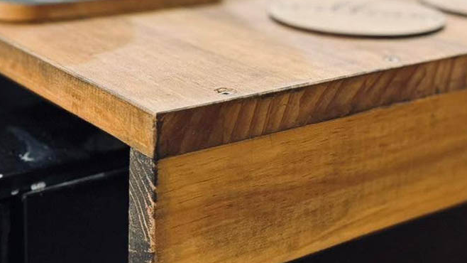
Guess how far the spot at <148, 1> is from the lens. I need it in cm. 92.9 cm.
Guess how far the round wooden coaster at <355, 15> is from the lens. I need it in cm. 91.1 cm.
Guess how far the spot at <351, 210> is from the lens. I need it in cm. 83.5 cm.
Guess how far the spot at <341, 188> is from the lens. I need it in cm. 82.5 cm.
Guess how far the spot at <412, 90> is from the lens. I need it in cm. 82.7 cm.
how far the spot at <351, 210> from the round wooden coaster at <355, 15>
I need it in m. 0.144 m.
